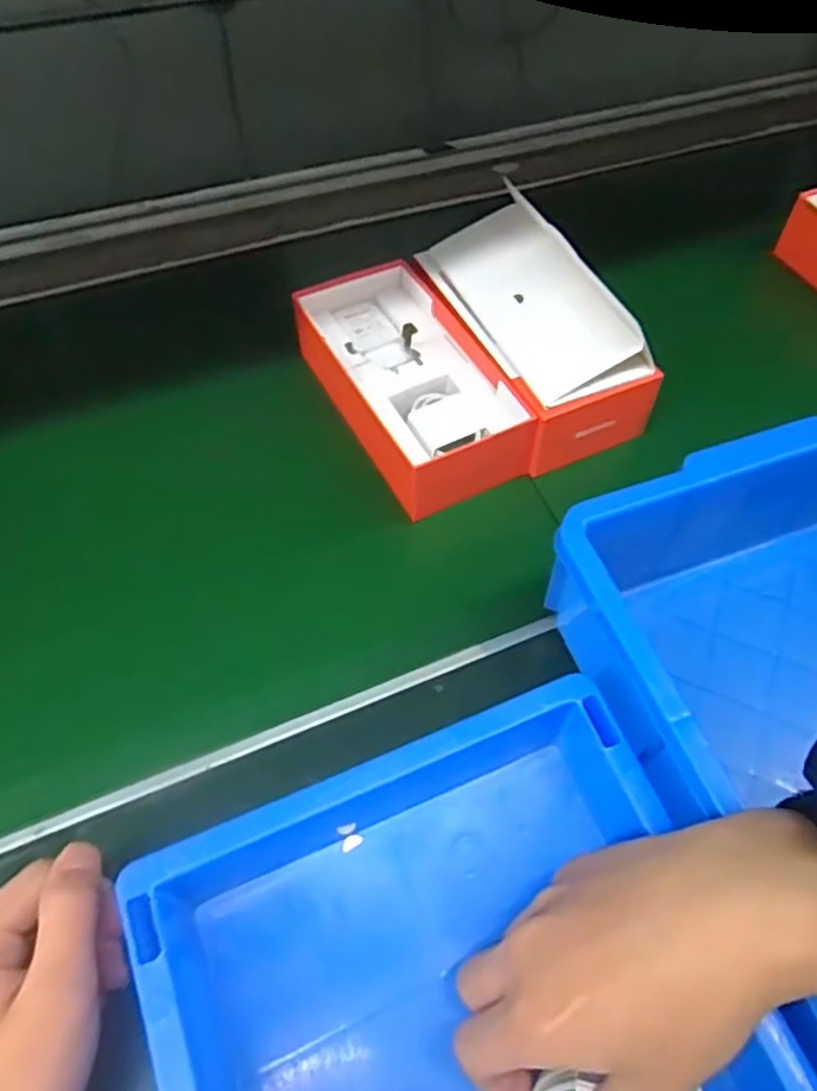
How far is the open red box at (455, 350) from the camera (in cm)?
49.2
